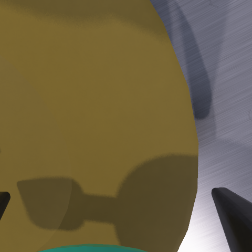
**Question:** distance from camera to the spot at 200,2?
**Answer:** 10.3 cm

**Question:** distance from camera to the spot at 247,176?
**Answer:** 14.1 cm

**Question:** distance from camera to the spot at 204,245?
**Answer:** 16.4 cm

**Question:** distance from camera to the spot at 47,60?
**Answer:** 10.4 cm

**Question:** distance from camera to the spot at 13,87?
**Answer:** 11.2 cm

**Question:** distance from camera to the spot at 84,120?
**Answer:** 11.5 cm

